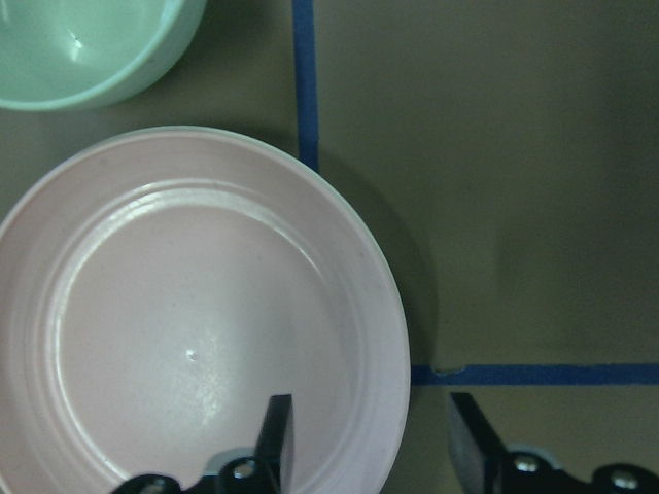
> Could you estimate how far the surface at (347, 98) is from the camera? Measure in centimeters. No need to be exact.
23
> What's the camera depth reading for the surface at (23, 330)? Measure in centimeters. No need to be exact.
24
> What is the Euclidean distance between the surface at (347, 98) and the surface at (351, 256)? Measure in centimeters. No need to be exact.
8
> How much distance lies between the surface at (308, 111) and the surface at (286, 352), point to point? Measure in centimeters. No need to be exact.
12
